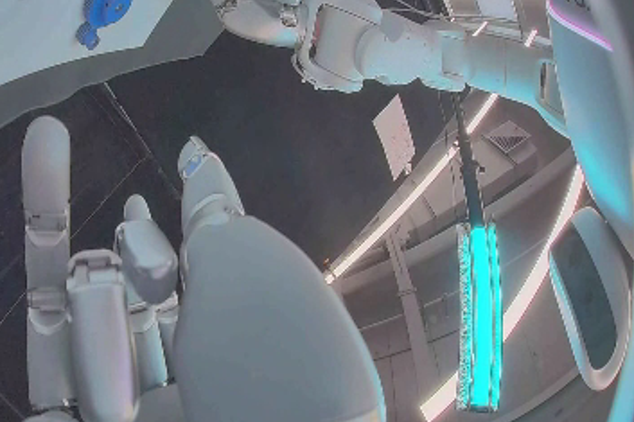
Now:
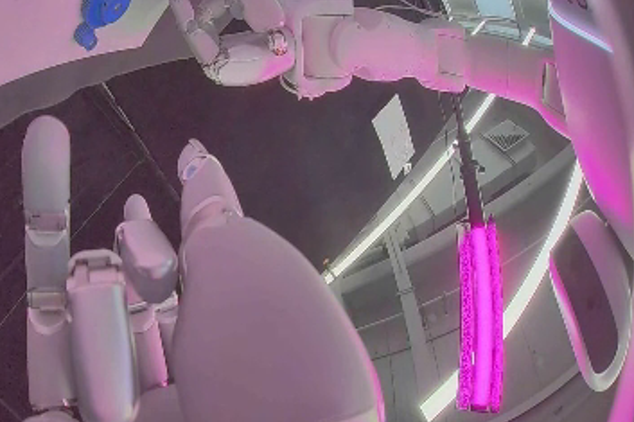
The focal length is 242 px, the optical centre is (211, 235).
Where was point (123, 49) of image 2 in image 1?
[123, 49]
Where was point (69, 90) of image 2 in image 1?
[71, 89]
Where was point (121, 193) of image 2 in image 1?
[121, 192]
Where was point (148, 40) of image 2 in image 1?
[149, 39]
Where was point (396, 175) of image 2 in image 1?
[396, 175]
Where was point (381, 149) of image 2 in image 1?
[382, 150]
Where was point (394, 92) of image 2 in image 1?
[395, 93]
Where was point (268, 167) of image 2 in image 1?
[269, 167]
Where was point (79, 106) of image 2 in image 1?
[81, 105]
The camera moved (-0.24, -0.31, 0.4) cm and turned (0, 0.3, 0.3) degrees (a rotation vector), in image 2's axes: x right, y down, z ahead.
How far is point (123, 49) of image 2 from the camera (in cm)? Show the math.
Match in image 1: (123, 49)
Lens distortion: too large to triangulate
Depth ≈ 31.3 cm
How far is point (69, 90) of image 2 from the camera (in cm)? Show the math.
Match in image 1: (71, 89)
Lens distortion: too large to triangulate
Depth ≈ 28.1 cm
